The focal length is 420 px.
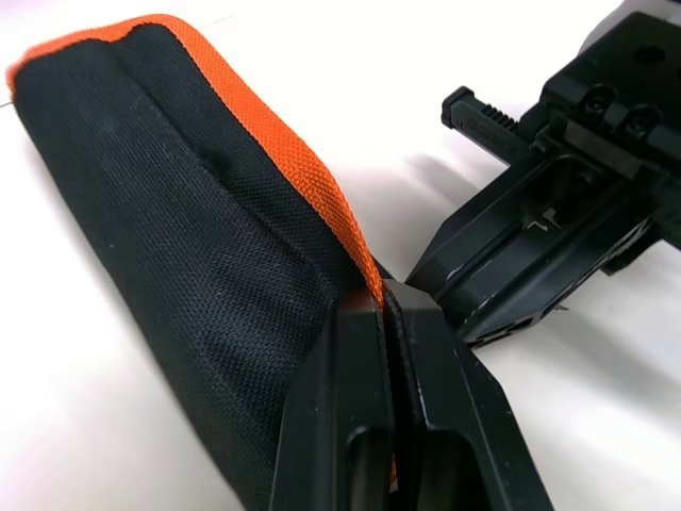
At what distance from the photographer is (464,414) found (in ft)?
0.19

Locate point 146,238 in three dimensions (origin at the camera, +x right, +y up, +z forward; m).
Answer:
(-0.051, 0.004, 0.109)

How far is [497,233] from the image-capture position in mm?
101

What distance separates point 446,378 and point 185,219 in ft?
0.26

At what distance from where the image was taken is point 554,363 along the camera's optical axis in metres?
0.12

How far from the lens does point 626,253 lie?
0.12m

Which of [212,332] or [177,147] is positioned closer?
[212,332]

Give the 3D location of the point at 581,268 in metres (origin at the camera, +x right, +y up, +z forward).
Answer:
(0.056, -0.003, 0.096)

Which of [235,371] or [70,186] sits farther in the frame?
[70,186]

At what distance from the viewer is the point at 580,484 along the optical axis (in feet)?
0.34

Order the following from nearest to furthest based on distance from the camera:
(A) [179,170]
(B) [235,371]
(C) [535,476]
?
(C) [535,476]
(B) [235,371]
(A) [179,170]

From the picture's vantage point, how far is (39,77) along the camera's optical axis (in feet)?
0.45

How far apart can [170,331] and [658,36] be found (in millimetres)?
137

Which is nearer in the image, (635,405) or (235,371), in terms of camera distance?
(235,371)

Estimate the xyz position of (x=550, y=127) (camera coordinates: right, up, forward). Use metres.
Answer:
(0.057, 0.035, 0.114)

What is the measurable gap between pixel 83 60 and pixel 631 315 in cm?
19.8

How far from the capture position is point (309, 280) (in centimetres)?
10.1

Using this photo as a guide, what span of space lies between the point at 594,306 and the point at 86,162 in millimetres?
164

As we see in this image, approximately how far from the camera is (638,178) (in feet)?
0.32

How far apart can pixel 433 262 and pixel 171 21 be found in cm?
12.7

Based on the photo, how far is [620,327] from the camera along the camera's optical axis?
0.426ft

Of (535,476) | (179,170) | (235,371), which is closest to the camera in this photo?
(535,476)

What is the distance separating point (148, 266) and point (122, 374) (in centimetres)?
3.5
